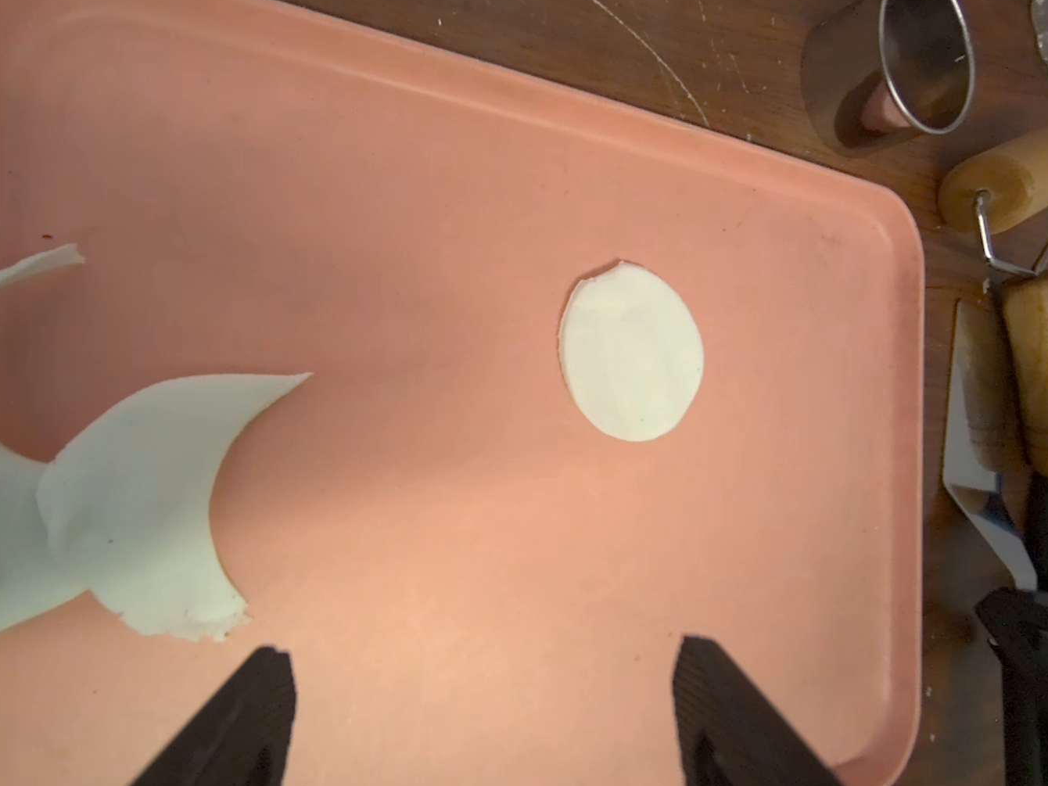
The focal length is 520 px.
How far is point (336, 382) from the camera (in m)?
0.169
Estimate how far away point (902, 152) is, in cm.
29.3
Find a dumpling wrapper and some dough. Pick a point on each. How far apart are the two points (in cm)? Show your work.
Dumpling wrapper: pixel (126, 487), depth ≈ 14.0 cm
Dough: pixel (626, 341), depth ≈ 21.1 cm
Offset in the image plane ≈ 16.1 cm
Depth offset = 21.1 - 14.0 = 7.1 cm
Straight-line distance = √(offset in the image plane² + depth offset²) = √(16.1² + 7.1²) = 17.6 cm
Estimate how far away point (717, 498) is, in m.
0.229
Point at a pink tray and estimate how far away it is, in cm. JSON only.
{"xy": [335, 200], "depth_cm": 17.0}
